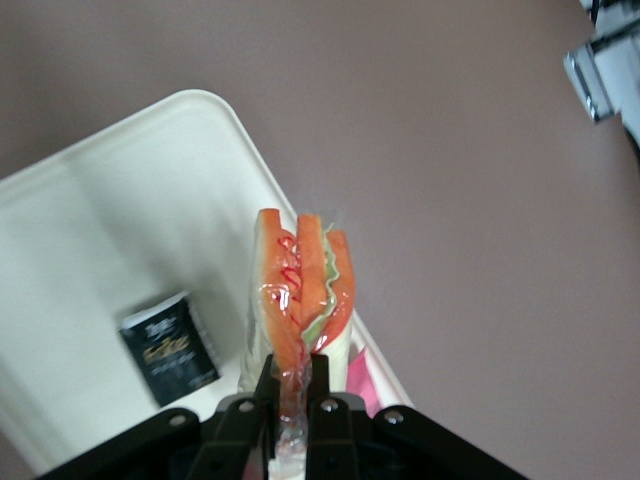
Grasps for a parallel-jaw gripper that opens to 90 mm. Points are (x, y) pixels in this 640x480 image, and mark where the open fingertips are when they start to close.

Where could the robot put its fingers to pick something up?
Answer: [[127, 366], [219, 323]]

